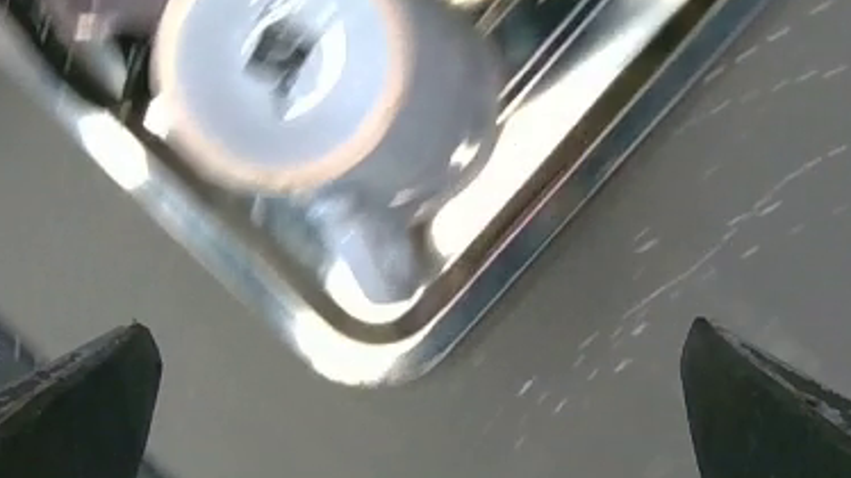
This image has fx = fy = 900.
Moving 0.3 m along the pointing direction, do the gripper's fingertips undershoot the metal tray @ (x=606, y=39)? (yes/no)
No
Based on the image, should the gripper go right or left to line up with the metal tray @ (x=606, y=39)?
Right
